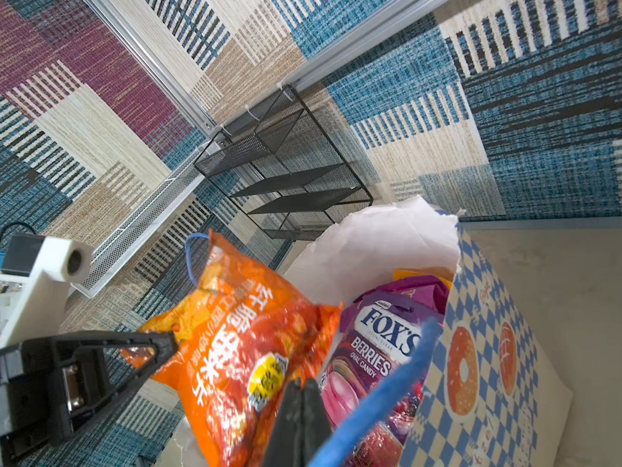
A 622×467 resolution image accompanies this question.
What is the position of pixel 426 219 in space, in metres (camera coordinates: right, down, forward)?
(0.108, -0.012, 0.278)

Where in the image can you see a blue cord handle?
(383, 388)

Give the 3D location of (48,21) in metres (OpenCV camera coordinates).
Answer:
(-0.580, -0.438, 0.614)

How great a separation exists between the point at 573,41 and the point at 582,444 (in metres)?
0.408

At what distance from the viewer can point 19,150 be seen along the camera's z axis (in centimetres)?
58.6

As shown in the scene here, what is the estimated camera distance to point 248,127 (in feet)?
2.239

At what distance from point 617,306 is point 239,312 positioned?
0.446m

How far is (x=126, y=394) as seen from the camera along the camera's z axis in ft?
0.679

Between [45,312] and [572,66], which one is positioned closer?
[45,312]

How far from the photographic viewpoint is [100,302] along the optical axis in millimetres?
679

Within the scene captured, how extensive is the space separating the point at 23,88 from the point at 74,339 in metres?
0.686

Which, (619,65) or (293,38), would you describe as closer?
(619,65)

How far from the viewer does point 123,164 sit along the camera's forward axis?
0.709m

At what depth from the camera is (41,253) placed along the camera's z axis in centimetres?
21.3

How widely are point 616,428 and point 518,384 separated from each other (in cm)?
14.7

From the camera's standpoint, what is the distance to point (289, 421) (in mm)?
74

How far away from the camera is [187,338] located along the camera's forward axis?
239 millimetres

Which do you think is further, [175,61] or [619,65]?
[175,61]
